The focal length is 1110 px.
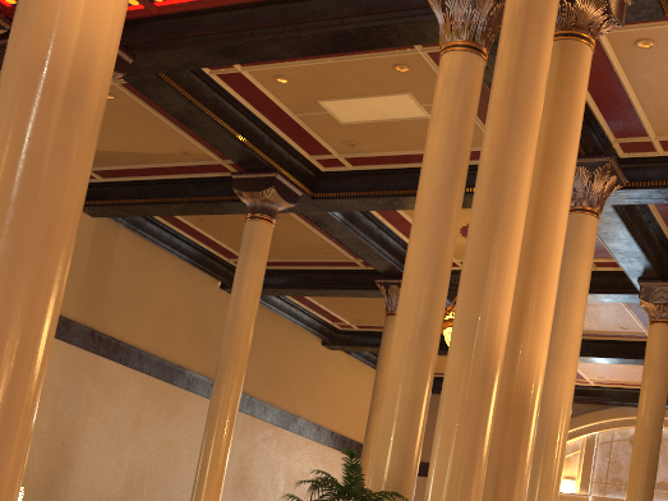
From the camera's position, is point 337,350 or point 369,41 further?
point 337,350

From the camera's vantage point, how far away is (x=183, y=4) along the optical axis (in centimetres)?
1050

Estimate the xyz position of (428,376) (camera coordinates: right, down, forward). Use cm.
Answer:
(71, 91, 802)

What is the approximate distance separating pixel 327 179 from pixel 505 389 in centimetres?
684

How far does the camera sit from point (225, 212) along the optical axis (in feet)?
49.9

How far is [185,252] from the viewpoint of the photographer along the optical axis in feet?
58.6

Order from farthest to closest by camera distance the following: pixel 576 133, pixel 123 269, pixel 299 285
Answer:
pixel 299 285 > pixel 123 269 > pixel 576 133

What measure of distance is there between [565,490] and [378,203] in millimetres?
11994

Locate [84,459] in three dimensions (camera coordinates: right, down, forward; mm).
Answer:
(-3650, 3098, 16198)

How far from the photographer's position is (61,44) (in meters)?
3.61

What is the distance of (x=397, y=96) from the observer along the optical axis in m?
11.7

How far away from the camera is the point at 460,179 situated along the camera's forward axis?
8.45 metres

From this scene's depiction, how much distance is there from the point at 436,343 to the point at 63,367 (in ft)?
29.7

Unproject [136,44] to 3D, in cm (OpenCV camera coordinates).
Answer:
(-192, -196, 1097)

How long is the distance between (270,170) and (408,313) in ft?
18.4

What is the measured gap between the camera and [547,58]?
24.7 feet

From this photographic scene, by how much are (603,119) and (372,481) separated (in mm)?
5216

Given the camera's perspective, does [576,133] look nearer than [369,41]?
Yes

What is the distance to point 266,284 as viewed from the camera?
18739 millimetres

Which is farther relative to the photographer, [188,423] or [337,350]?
[337,350]

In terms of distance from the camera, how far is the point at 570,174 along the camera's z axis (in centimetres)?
805

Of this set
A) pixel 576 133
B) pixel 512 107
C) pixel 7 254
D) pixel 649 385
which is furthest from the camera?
pixel 649 385

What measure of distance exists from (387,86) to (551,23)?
403cm
